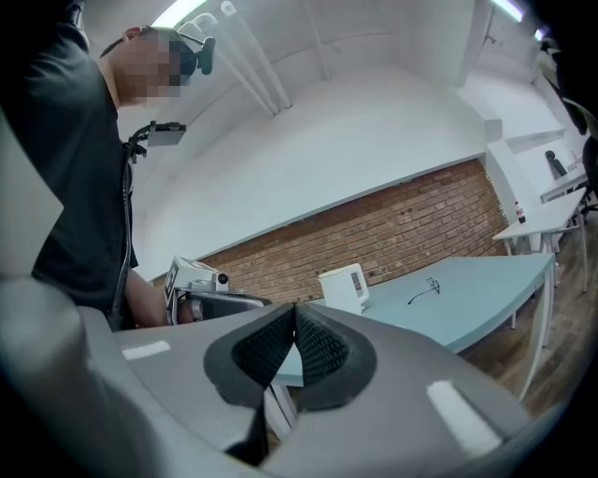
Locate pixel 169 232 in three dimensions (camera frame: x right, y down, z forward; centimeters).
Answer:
(-204.3, -1.9, 180.1)

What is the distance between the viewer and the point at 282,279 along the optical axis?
1191 millimetres

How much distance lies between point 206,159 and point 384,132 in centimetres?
220.4

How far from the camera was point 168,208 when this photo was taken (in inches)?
75.88

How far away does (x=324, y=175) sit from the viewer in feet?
3.49

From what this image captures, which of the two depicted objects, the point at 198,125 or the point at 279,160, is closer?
the point at 279,160

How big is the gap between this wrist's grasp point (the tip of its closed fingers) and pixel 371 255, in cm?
104.0

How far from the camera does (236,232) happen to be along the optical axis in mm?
1279

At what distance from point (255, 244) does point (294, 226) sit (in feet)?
1.42

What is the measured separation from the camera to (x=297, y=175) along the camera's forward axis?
1148 mm

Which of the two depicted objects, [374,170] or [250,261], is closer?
[374,170]

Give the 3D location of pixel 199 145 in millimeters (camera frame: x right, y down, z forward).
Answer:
(-1465, -1325, 1652)

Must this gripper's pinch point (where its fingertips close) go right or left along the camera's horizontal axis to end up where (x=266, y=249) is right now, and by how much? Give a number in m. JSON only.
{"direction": "left", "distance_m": 0.283}

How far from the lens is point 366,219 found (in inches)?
40.57

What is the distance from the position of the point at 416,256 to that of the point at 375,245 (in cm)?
32.7

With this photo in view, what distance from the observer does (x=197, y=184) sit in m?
1.67

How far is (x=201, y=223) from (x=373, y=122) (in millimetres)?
2078

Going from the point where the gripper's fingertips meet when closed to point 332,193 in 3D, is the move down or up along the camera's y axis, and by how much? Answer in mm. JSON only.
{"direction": "up", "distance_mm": 356}

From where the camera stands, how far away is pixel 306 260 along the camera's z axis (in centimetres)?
114.7

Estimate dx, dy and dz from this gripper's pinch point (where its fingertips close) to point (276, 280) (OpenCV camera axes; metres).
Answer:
(-0.188, 0.357, 1.102)

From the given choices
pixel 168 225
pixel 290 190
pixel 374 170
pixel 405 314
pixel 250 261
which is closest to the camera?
pixel 405 314

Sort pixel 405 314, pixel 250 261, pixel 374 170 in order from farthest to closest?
pixel 250 261 > pixel 374 170 > pixel 405 314

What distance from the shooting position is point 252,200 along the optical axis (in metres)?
1.27

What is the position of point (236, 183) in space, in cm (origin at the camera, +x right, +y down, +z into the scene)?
(-64.5, -53.5, 138.1)

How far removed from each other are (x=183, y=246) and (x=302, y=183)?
173.0 centimetres

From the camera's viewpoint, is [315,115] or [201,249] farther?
[201,249]

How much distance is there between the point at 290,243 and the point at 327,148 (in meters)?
0.88
